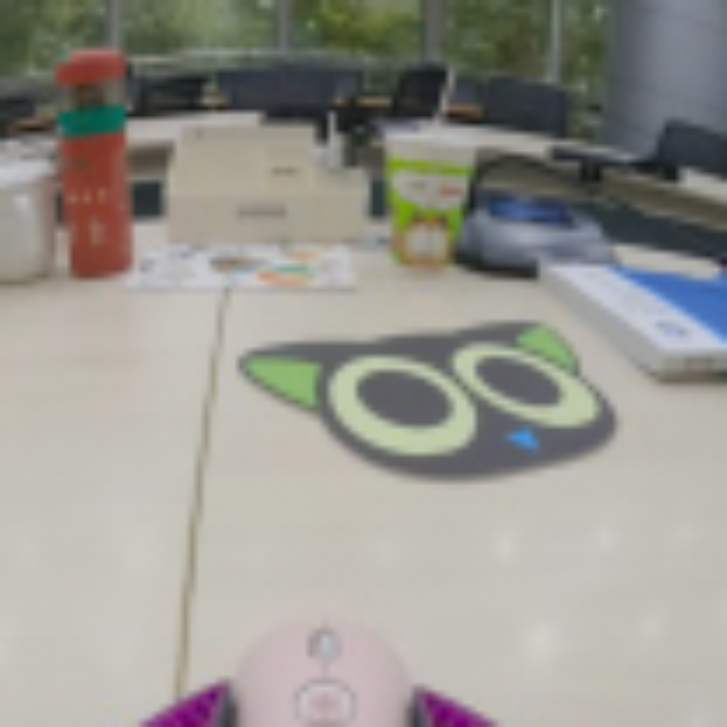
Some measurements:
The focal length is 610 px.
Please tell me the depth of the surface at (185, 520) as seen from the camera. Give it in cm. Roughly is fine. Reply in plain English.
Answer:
The camera sees the surface at (185, 520) at a depth of 26 centimetres.
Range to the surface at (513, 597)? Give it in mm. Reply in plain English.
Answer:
In camera coordinates, the surface at (513, 597) has a depth of 238 millimetres.
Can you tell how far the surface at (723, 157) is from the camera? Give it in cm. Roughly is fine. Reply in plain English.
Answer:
The distance between the lens and the surface at (723, 157) is 309 centimetres.
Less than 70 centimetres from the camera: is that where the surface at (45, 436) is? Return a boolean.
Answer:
true
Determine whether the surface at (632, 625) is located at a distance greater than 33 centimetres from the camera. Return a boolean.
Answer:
false
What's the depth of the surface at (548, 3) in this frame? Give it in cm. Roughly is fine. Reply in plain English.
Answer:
The surface at (548, 3) lies at roughly 484 centimetres from the camera.
